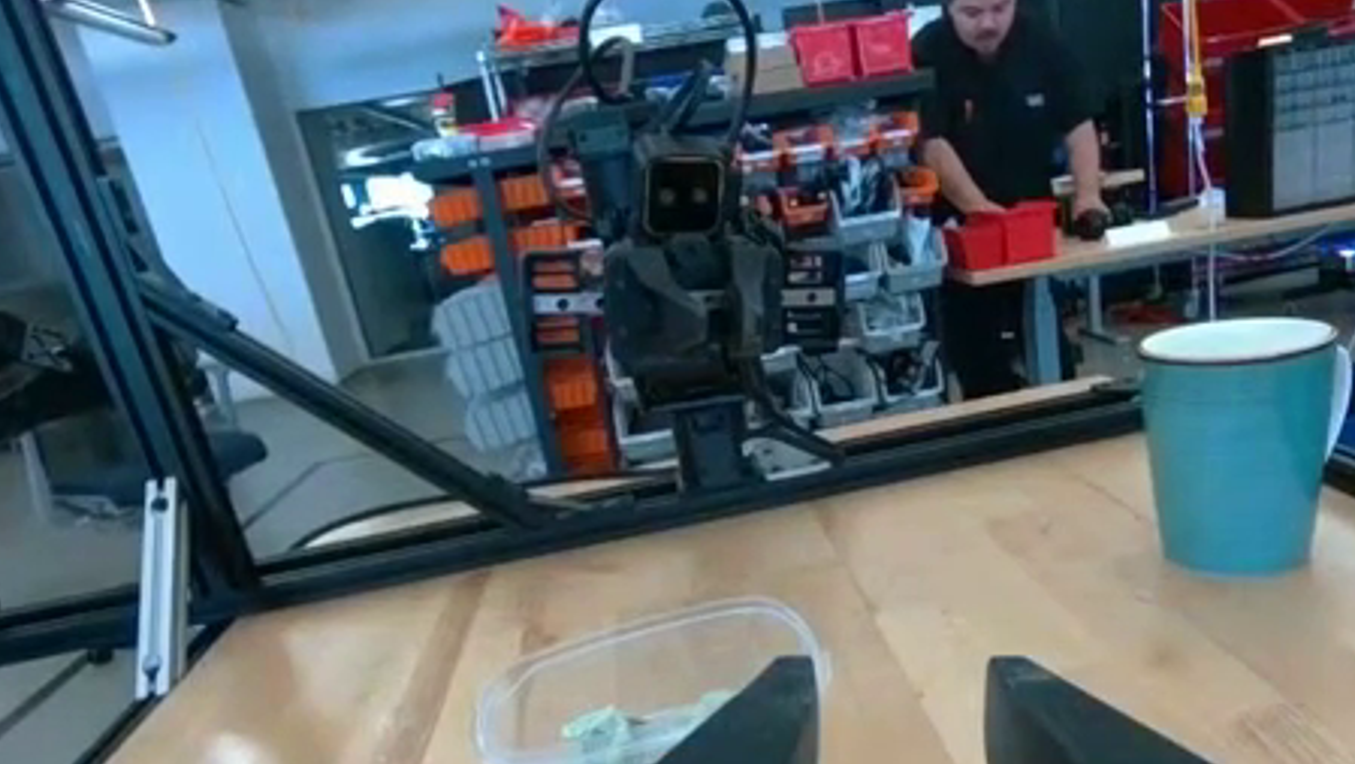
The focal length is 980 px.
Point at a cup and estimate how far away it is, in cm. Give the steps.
Location: (1250, 375)
Opposite edges: (1244, 322), (1256, 575)
Apparent size = √((1256 - 1244)² + (575 - 322)²) = 253 px
Real size ≈ 13.0 cm
Depth = focal length × real size / apparent size = 980 × 13.0 / 253 = 50.4 cm
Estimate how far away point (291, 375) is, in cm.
64.9
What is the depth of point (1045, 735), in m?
0.084
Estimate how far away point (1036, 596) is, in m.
0.521
